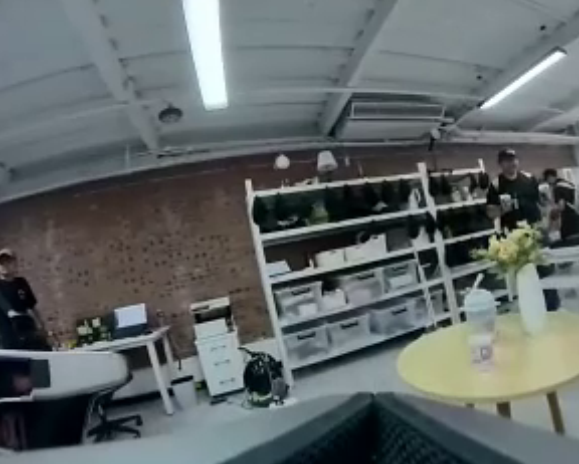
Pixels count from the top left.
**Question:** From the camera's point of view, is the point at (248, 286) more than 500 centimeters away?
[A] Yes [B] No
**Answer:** B

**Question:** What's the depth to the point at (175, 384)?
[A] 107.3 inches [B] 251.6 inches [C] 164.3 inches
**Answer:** A

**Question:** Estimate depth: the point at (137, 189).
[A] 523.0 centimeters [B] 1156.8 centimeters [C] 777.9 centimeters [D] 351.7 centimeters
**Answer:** D

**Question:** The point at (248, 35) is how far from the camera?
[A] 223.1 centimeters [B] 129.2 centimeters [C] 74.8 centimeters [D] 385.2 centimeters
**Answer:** A

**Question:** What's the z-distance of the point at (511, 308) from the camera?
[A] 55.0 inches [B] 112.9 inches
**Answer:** B

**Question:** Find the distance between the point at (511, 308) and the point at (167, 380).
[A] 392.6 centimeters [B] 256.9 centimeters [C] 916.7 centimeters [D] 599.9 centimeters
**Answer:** A

